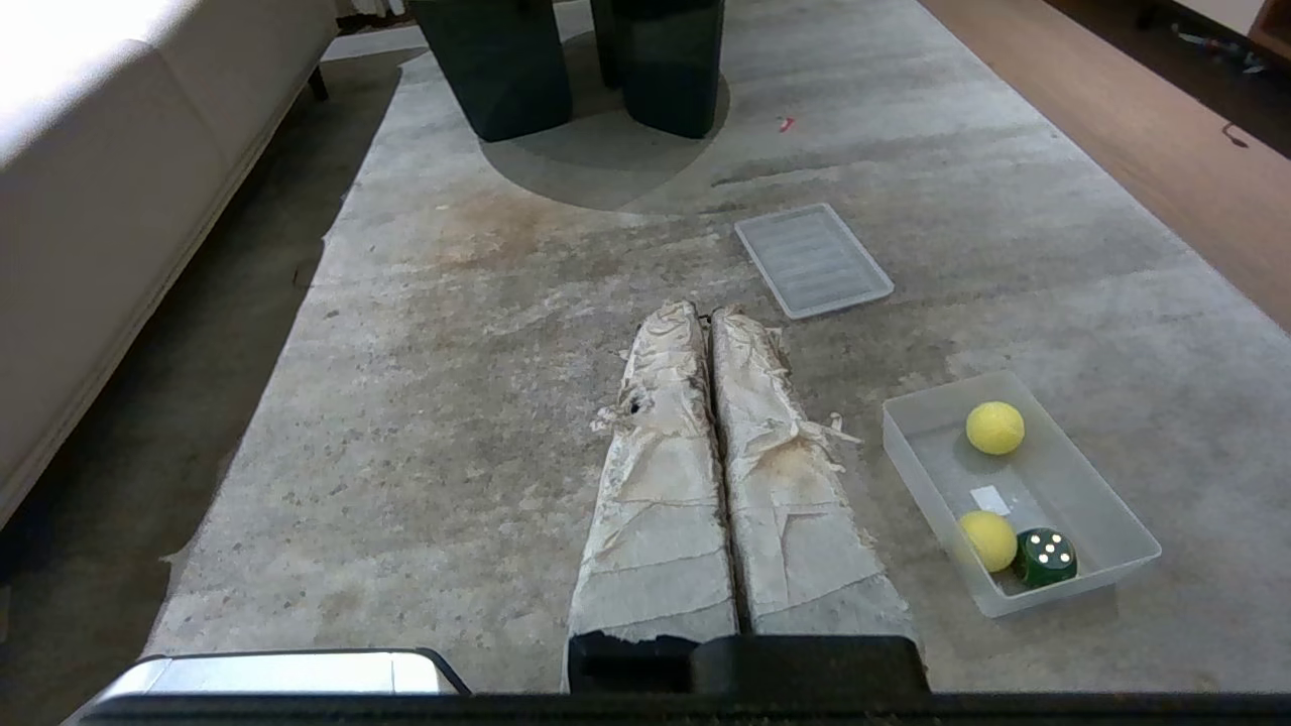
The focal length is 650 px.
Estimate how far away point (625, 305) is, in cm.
109.3
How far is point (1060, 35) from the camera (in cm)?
161.1
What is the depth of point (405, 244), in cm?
129.9
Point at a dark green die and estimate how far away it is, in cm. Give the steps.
Pixel: (1045, 556)
Edges: (1034, 529), (1051, 585)
Span in pixels = sqrt((1051 - 1034)^2 + (585 - 529)^2) = 59 px
Actual span: about 5.8 cm
Distance from the camera = focal length * actual span / span in pixels = 650 * 5.8 / 59 = 63.9 cm
